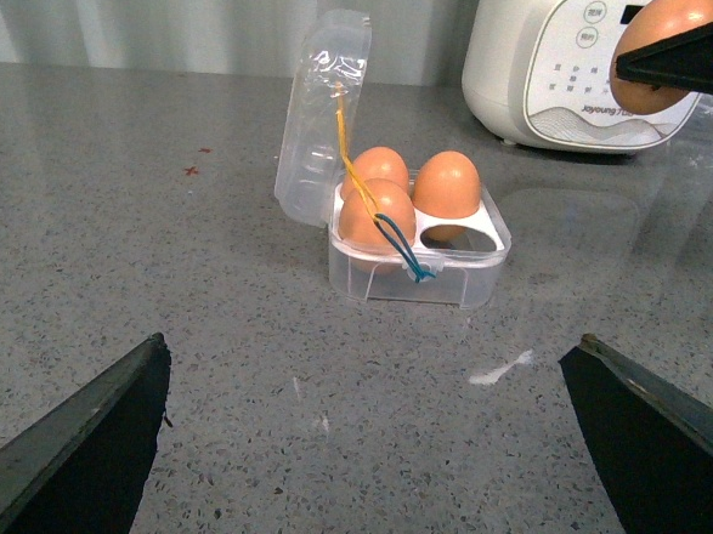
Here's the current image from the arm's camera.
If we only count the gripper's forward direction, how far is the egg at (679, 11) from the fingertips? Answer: 15.5 cm
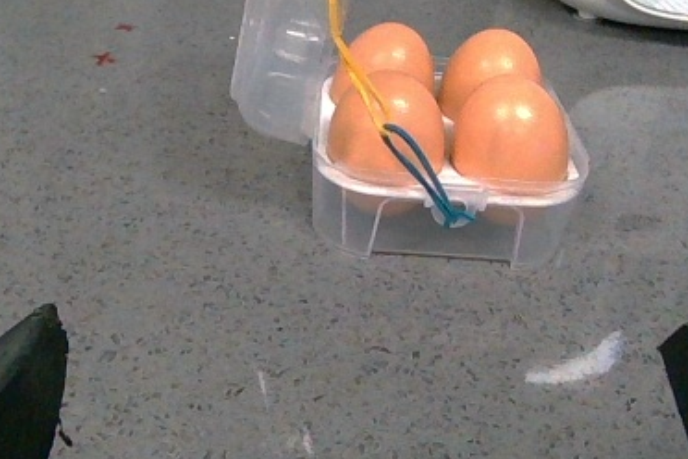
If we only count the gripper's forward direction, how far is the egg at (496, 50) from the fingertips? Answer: 20.3 cm
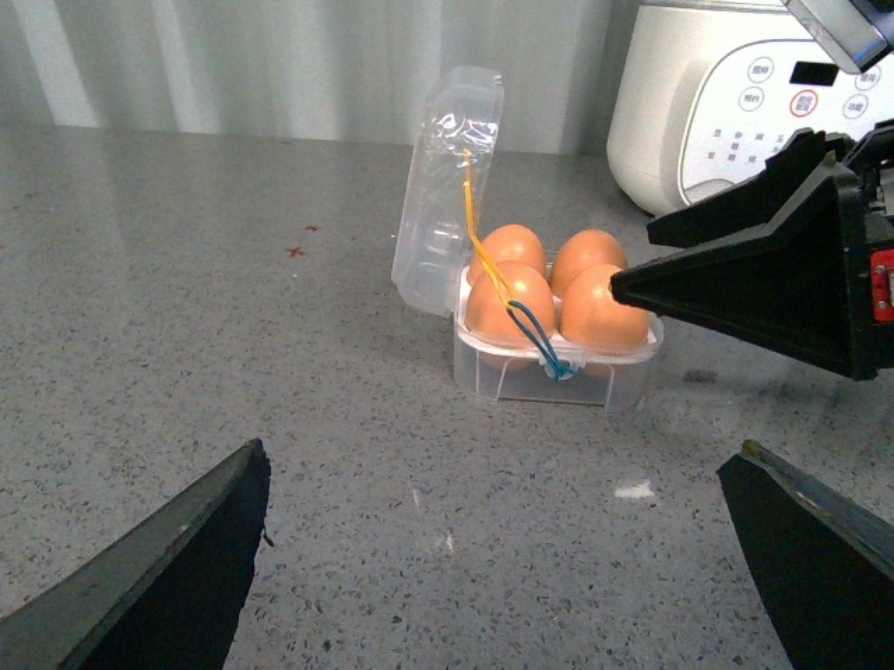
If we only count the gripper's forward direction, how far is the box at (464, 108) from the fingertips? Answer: 14.7 cm
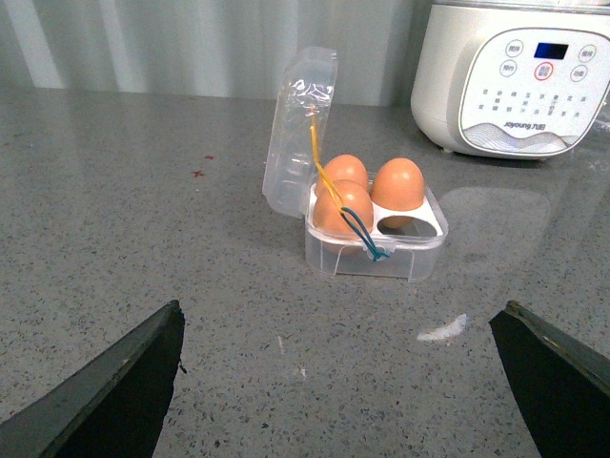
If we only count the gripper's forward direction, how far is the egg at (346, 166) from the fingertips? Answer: 19.9 cm
